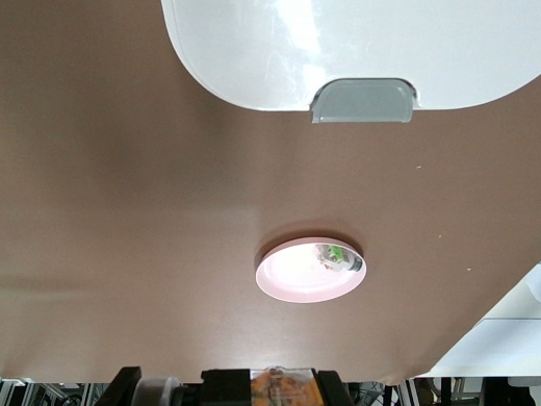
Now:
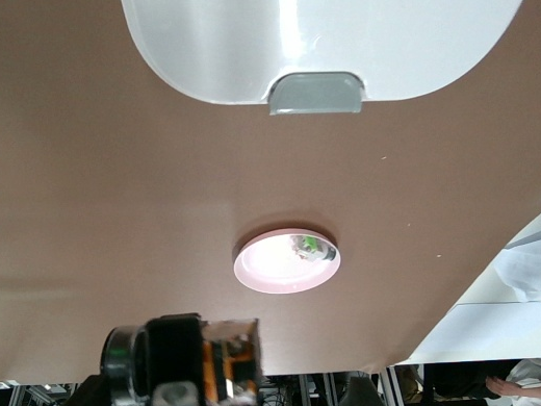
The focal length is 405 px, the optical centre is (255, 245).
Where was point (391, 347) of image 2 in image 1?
[412, 359]
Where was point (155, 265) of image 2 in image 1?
[175, 270]
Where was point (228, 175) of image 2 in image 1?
[255, 181]
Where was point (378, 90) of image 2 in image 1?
[432, 98]
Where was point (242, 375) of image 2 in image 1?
moved
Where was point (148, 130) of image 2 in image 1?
[175, 133]
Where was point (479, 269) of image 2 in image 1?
[510, 283]
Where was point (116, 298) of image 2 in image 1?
[134, 301]
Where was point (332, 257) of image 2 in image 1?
[358, 268]
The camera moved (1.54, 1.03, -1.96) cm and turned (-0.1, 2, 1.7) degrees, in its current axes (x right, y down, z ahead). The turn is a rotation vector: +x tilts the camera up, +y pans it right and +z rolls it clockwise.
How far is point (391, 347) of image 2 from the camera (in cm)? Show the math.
Same point in image 1: (412, 359)
Lens distortion: small
Corrected for the turn = (412, 359) rotated by (0.1, -2, -1.7) degrees = (399, 352)
Disparity in x = 399 - 391 = 8 px, too small to triangulate
Depth by eye ≈ 109.1 cm
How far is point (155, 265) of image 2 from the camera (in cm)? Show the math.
Same point in image 1: (175, 270)
Lens distortion: small
Corrected for the turn = (175, 270) rotated by (0.1, -2, -1.7) degrees = (161, 272)
Disparity in y = 272 - 265 = 7 px, too small to triangulate
Depth by eye ≈ 70.5 cm
